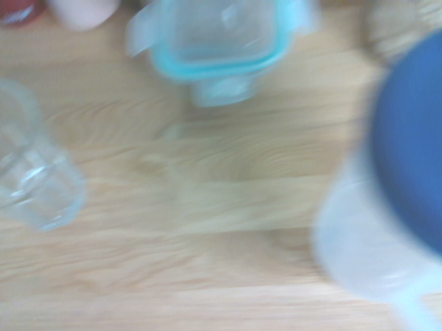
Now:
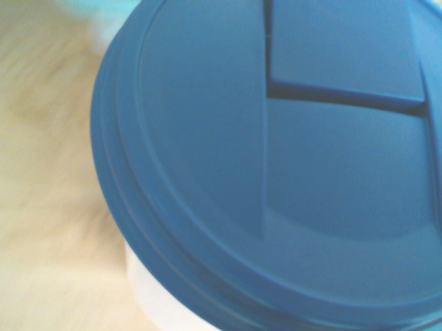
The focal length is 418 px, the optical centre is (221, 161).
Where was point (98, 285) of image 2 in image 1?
[240, 295]
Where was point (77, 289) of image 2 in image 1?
[222, 301]
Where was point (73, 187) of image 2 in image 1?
[201, 210]
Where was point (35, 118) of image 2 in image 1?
[159, 156]
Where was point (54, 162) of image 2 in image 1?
[181, 191]
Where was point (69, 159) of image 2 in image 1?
[193, 186]
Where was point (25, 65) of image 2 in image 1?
[143, 112]
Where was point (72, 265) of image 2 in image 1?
[213, 279]
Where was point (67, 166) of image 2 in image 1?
[193, 193]
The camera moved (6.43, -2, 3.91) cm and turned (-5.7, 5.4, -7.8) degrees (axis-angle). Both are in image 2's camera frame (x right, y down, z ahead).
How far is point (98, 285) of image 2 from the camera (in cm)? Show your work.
In image 1: (240, 295)
Lens distortion: small
With the camera's turn undone = (240, 295) rotated by (5.7, -5.4, 7.8) degrees = (186, 249)
Disparity in x = 186 - 98 = 88 px
Pixels from centre = 186 - 221 = -35 px
Depth = (focal length × move right - pixels from centre × move ahead) / disparity = (418 × 6.43 - (-35) × 3.91) / 88 = (2687.74 - (-136.85)) / 88 = 2824.59 / 88 = 32.1 cm
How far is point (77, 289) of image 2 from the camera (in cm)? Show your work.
In image 1: (222, 301)
Lens distortion: small
With the camera's turn undone = (222, 301) rotated by (5.7, -5.4, 7.8) degrees = (167, 253)
Disparity in x = 167 - 77 = 90 px
Pixels from centre = 167 - 221 = -54 px
Depth = (focal length × move right - pixels from centre × move ahead) / disparity = (418 × 6.43 - (-54) × 3.91) / 90 = (2687.74 - (-211.14)) / 90 = 2898.88 / 90 = 32.2 cm
